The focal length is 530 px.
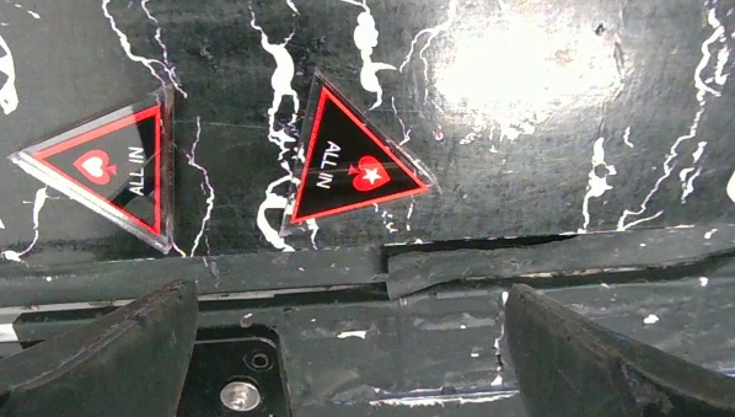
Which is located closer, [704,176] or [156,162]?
[156,162]

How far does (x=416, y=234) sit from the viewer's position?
23.7cm

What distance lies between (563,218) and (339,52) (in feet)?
0.398

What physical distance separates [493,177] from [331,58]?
8.3 centimetres

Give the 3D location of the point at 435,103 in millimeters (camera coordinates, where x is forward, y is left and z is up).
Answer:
(211, -27, 41)

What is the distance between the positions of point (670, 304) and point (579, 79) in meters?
0.133

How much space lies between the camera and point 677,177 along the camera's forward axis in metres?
0.232

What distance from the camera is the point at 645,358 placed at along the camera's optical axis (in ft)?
0.299

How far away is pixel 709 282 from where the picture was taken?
0.262 metres

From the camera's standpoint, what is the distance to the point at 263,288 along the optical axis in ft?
0.840

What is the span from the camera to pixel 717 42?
0.678 feet

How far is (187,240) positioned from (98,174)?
0.149ft

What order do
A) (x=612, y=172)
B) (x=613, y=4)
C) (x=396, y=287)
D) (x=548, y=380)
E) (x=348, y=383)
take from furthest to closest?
1. (x=348, y=383)
2. (x=396, y=287)
3. (x=612, y=172)
4. (x=613, y=4)
5. (x=548, y=380)

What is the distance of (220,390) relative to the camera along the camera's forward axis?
271mm

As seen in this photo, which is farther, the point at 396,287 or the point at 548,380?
the point at 396,287

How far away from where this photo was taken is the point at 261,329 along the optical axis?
0.859 ft

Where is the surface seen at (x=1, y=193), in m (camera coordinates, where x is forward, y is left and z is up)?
(0.218, 0.153, 0.006)

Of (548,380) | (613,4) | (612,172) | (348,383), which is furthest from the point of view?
(348,383)

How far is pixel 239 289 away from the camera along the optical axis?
256 millimetres

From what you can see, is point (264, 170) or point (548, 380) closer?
point (548, 380)

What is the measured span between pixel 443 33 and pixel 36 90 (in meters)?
0.155

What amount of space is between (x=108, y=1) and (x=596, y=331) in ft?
0.617

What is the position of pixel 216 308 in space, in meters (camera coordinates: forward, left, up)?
(0.259, 0.074, -0.049)
